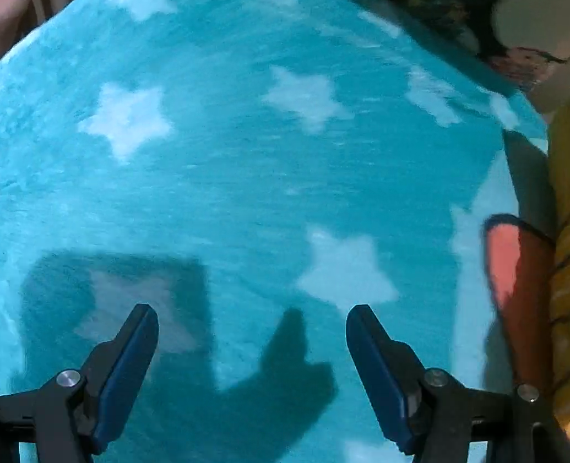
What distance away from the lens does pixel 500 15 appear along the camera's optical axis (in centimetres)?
20.9

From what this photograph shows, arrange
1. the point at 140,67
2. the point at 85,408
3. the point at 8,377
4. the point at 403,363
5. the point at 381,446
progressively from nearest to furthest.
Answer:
the point at 85,408
the point at 403,363
the point at 8,377
the point at 381,446
the point at 140,67

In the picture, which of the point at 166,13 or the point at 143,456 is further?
the point at 166,13

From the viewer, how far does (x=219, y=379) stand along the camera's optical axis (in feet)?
0.482

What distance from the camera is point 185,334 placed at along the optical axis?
149mm

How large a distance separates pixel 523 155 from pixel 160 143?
0.320 meters

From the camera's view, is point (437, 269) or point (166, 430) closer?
point (166, 430)

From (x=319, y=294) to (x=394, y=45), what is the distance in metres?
0.225

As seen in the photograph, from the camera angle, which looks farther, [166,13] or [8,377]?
[166,13]

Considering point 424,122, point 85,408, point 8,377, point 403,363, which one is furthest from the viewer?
point 424,122

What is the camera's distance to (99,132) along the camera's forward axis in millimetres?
164

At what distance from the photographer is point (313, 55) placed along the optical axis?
22.2 centimetres

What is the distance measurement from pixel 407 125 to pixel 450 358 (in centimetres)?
16.1

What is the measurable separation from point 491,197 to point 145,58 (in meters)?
0.272

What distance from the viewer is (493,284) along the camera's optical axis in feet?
0.683

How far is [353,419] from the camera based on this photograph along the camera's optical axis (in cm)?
15.7

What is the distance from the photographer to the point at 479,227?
0.218 metres

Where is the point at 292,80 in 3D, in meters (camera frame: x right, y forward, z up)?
(0.007, 0.210, 0.100)

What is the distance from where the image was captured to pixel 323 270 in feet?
0.580

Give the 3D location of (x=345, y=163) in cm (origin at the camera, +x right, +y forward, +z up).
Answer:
(3.7, 20.0, 4.1)

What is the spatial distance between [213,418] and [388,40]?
1.004 ft

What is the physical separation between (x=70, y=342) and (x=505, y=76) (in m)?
0.438

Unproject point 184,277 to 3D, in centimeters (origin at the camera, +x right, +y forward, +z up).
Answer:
(-4.8, 15.7, -2.2)
